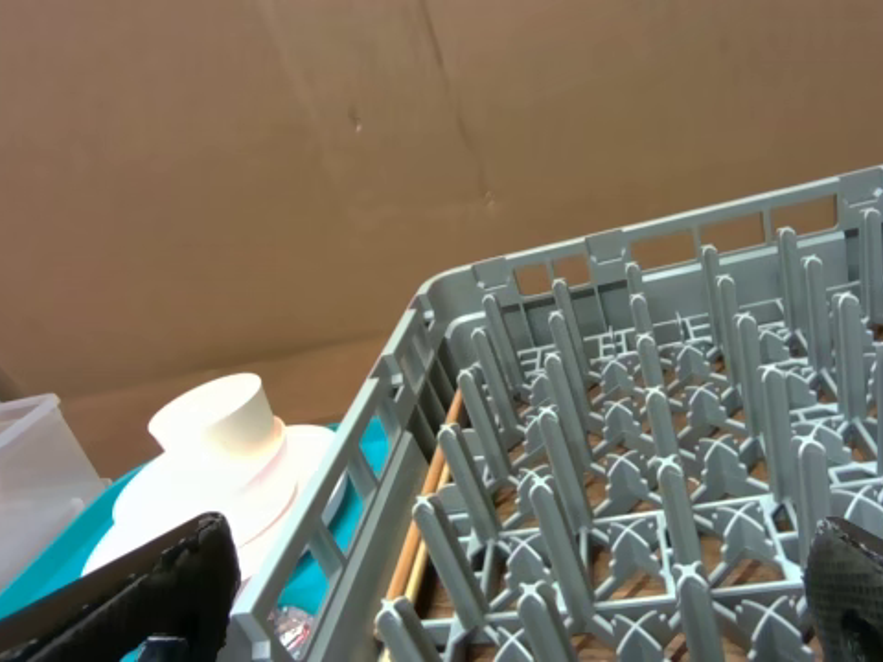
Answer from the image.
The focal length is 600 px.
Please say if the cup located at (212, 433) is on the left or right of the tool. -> Left.
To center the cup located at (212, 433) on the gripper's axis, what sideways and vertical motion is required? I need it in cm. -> Left 19.9 cm, then down 14.8 cm.
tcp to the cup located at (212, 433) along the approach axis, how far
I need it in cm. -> 24.5 cm.
